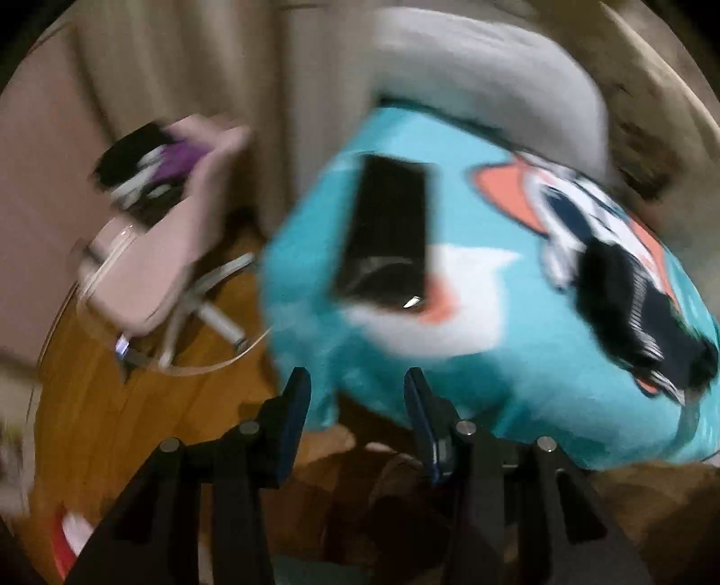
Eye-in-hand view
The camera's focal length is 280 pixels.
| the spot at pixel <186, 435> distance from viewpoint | 70.7 cm. |
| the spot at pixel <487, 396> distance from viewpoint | 19.6 cm. |
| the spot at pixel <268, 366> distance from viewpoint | 84.0 cm. |
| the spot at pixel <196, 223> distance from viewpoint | 47.7 cm. |
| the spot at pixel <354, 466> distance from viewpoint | 73.7 cm. |
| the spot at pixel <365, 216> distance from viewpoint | 20.7 cm. |
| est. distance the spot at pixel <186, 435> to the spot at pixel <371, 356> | 86.3 cm. |
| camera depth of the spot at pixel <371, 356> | 21.1 cm. |
